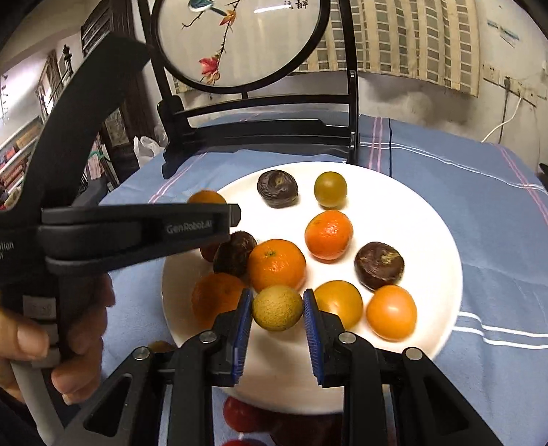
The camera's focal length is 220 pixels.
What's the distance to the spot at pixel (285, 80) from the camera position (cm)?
88.8cm or so.
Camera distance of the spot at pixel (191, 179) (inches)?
14.2in, roughly.
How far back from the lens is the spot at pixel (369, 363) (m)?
0.057m from the camera.
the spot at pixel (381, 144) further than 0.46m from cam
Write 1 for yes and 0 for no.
0
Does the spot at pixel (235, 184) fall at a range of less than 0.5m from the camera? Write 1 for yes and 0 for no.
1
